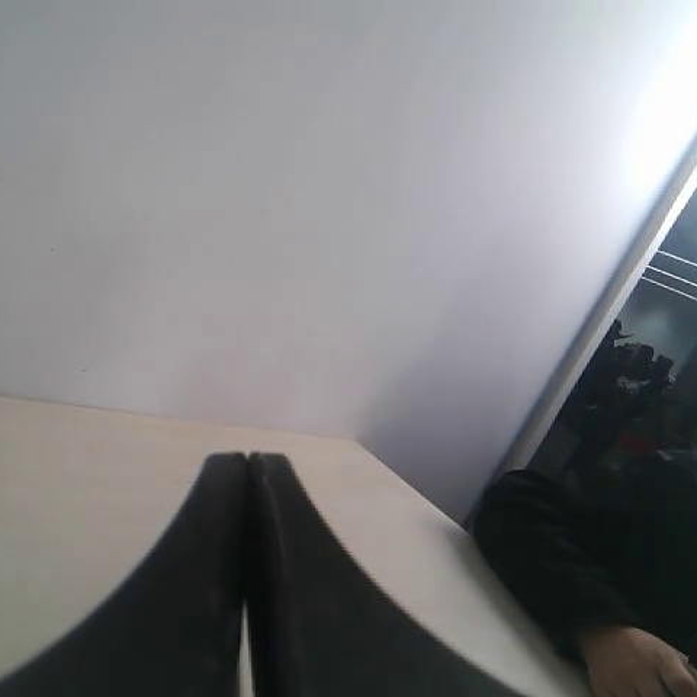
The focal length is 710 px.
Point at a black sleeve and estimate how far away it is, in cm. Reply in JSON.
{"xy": [530, 529], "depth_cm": 84.9}
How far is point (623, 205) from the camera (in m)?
1.21
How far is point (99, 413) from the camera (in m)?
0.81
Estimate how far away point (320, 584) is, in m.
0.08
